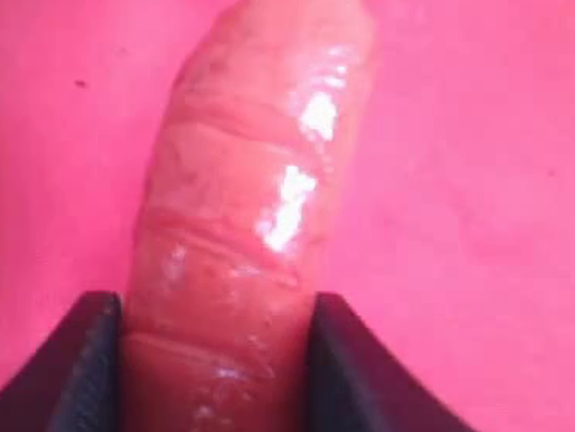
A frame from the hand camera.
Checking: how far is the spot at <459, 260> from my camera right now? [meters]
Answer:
0.169 m
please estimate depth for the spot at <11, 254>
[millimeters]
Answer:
177 mm
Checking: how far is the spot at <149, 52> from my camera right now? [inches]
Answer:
6.5 in
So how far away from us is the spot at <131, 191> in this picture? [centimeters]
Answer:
17.2 cm
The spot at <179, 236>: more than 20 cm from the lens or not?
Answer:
no
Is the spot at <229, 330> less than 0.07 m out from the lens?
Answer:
no
